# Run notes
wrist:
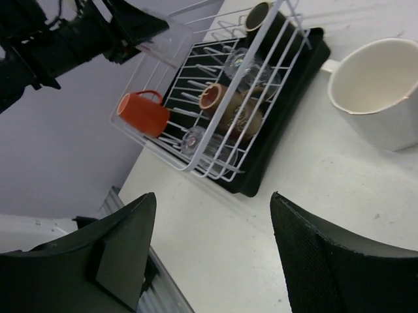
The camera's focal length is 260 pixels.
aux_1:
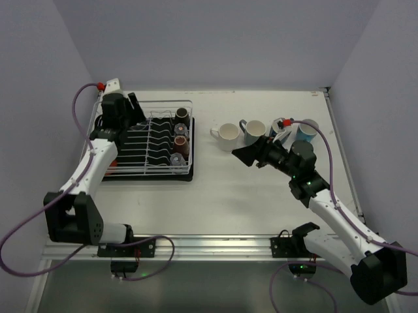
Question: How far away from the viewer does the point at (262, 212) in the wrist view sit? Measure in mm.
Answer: 396

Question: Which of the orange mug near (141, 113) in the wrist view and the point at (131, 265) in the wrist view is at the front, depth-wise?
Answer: point at (131, 265) in the wrist view

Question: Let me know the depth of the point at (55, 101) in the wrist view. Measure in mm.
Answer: 651

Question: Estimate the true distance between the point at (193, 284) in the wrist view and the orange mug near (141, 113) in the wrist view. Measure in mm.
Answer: 372

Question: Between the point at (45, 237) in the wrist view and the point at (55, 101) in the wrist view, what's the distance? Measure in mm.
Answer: 369

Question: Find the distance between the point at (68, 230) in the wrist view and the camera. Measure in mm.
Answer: 472

